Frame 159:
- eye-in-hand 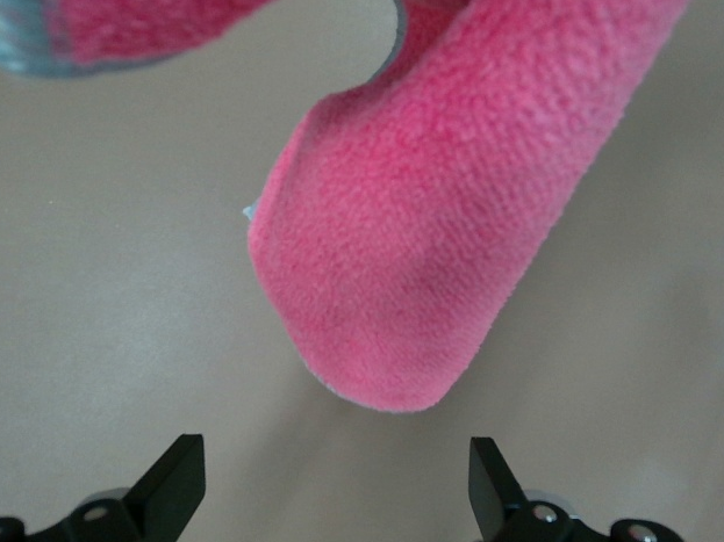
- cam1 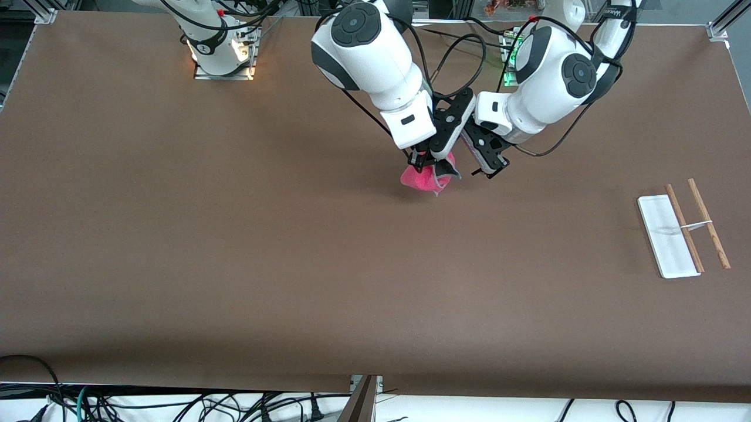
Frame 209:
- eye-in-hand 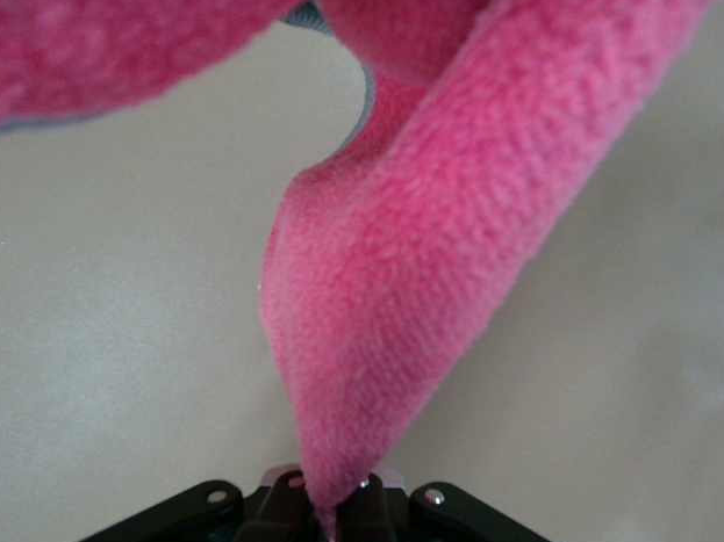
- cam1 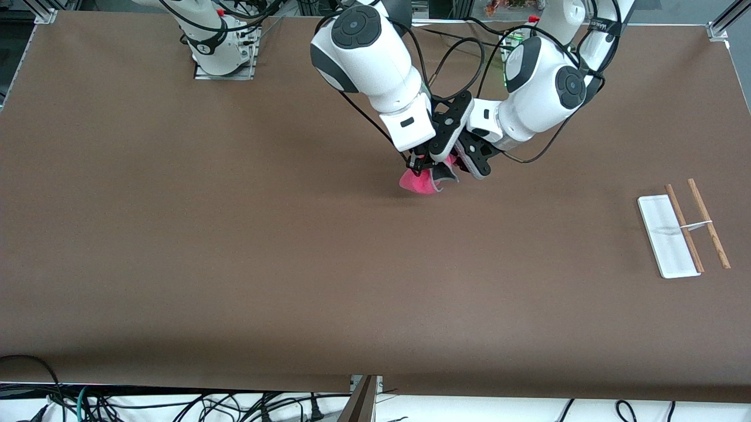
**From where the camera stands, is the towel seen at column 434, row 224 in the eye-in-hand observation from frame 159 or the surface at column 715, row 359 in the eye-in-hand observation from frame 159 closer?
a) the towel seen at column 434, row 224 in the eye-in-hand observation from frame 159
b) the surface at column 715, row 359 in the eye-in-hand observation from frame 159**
a

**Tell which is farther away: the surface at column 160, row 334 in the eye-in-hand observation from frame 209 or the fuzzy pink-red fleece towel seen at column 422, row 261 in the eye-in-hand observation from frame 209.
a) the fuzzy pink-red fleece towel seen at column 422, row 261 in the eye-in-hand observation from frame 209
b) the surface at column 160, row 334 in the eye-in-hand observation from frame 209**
b

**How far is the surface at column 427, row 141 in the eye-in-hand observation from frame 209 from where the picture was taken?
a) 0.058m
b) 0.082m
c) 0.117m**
b

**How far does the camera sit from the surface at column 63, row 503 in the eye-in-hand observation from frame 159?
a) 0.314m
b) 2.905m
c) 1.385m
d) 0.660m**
a

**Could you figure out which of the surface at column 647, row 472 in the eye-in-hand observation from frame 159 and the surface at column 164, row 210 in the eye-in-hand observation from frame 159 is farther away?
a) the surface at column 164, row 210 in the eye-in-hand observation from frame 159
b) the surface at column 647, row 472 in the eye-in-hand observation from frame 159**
b

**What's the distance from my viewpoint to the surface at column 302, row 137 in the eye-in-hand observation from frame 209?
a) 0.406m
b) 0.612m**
a

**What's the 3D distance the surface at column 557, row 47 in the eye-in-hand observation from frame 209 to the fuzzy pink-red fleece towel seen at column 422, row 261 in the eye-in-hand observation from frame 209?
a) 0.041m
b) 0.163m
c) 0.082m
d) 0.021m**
a

